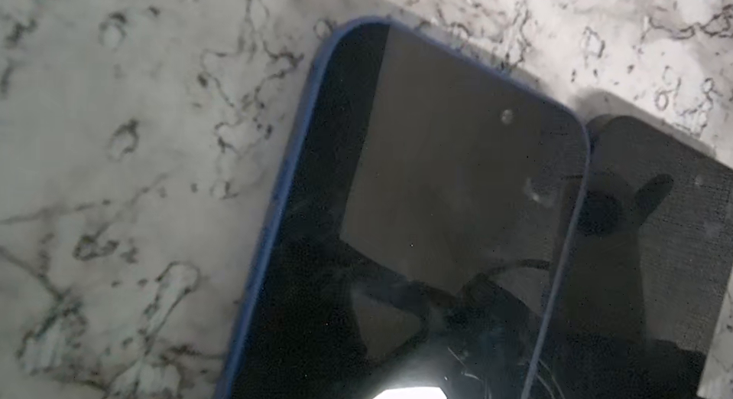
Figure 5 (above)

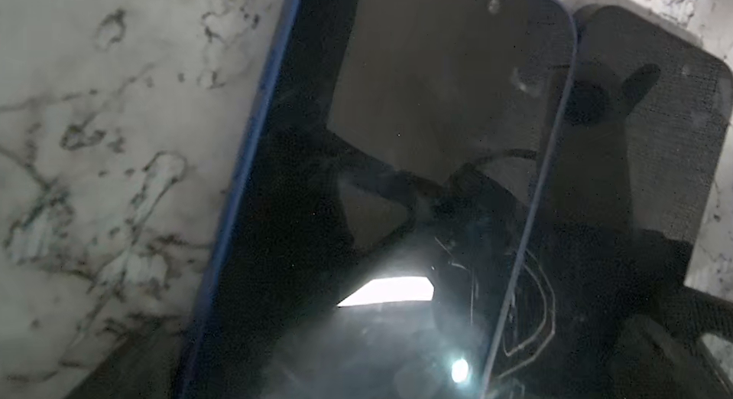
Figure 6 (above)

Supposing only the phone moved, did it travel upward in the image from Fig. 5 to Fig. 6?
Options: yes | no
yes
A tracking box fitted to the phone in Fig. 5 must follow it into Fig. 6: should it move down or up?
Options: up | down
up
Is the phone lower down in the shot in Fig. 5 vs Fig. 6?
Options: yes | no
yes
